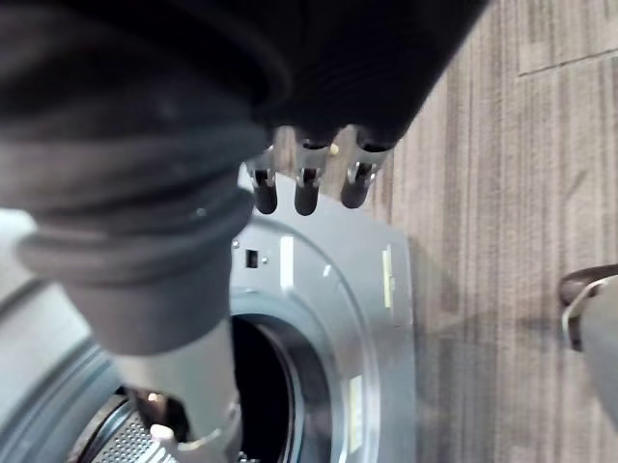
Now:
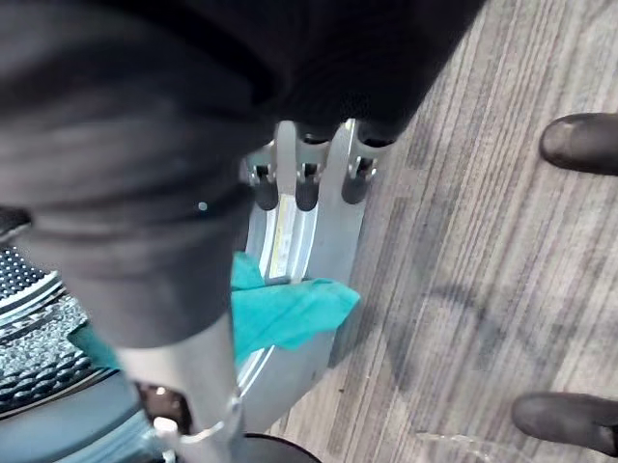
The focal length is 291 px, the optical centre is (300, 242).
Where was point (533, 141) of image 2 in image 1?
[548, 292]
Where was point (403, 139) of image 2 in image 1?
[434, 291]
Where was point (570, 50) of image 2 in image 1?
[555, 220]
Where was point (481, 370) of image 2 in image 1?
out of view
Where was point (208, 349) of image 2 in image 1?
on the gripper
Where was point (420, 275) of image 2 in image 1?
[484, 417]
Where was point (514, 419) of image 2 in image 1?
out of view
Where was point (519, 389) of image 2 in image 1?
out of view
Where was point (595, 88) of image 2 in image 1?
[587, 248]
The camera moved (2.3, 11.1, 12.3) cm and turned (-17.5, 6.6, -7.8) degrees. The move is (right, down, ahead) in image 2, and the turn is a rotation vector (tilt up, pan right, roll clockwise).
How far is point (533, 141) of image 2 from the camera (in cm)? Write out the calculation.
Match in image 1: (548, 292)
Lens distortion: small
Corrected for the turn = (548, 292) rotated by (17.5, -6.6, 7.8) degrees = (489, 230)
Shift in y = 230 - 141 = 89 px
Pixels from centre = 230 - 242 = -12 px
Depth = (focal length * move down - pixels from centre * move ahead) / shift = (291 * 11.1 - (-12) * 12.3) / 89 = (3230.1 - (-147.6)) / 89 = 3377.7 / 89 = 38.0 cm
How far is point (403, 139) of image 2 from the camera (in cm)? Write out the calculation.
Match in image 1: (434, 291)
Lens distortion: small
Corrected for the turn = (434, 291) rotated by (17.5, -6.6, 7.8) degrees = (392, 216)
Shift in y = 216 - 139 = 77 px
Pixels from centre = 216 - 242 = -26 px
Depth = (focal length * move down - pixels from centre * move ahead) / shift = (291 * 11.1 - (-26) * 12.3) / 77 = (3230.1 - (-319.8)) / 77 = 3549.9 / 77 = 46.1 cm
